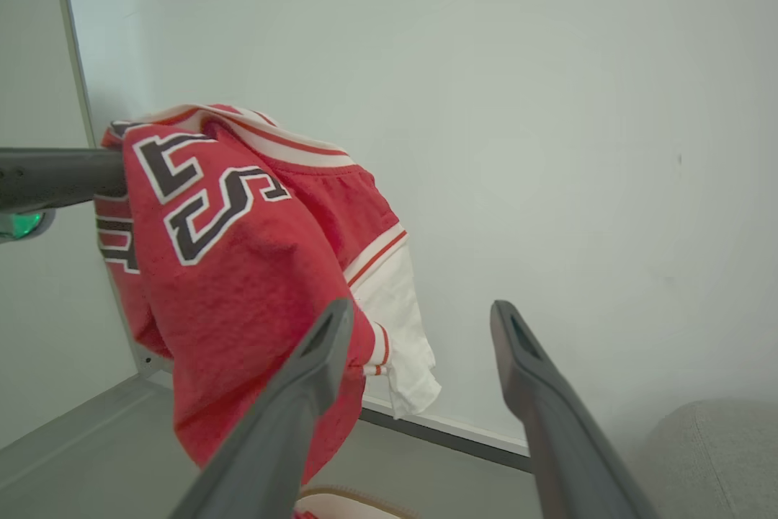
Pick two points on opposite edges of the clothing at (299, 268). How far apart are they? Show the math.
Physical span: about 17.4 cm
Opposite edges: (132, 331), (404, 230)
Span in the image = sqrt((404 - 132)^2 + (331 - 230)^2) = 290 px
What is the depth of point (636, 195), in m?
0.471
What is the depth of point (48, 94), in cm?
58.4
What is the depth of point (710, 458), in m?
0.334
